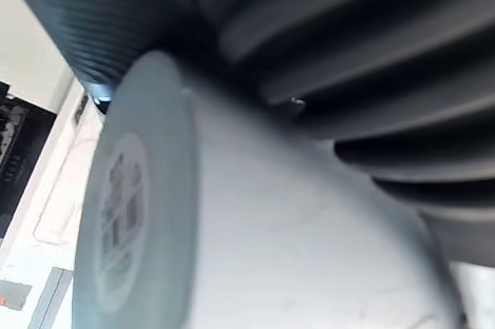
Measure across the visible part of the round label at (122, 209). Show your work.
Physical size ~ 4.2 cm
Opposite edges: (115, 311), (128, 134)
Size in the image = sqrt((128 - 115)**2 + (311 - 134)**2) = 177 px
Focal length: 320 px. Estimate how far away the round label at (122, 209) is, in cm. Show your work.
Depth = focal length * physical size / size in the image = 320 * 4.2 / 177 = 7.6 cm
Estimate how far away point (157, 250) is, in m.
0.064
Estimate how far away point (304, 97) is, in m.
0.067
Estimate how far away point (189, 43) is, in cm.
7.1
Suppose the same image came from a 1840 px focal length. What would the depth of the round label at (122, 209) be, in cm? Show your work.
Depth = focal length * physical size / size in the image = 1840 * 4.2 / 177 = 43.7 cm
